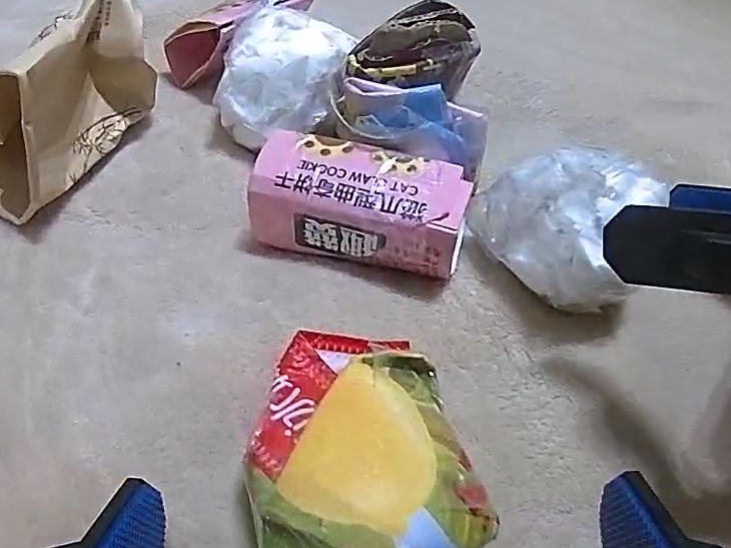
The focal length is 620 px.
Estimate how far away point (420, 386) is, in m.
0.14
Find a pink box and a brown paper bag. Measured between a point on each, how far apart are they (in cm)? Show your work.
Pink box: at (364, 203), depth ≈ 17.4 cm
Brown paper bag: at (64, 104), depth ≈ 17.2 cm
Difference in the image plane ≈ 10.5 cm
Depth difference = 17.4 - 17.2 = 0.2 cm
Distance = sqrt(difference in the image plane^2 + depth difference^2) = sqrt(10.5^2 + 0.2^2) = 10.5 cm
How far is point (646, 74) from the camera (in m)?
0.35
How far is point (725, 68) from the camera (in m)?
0.43
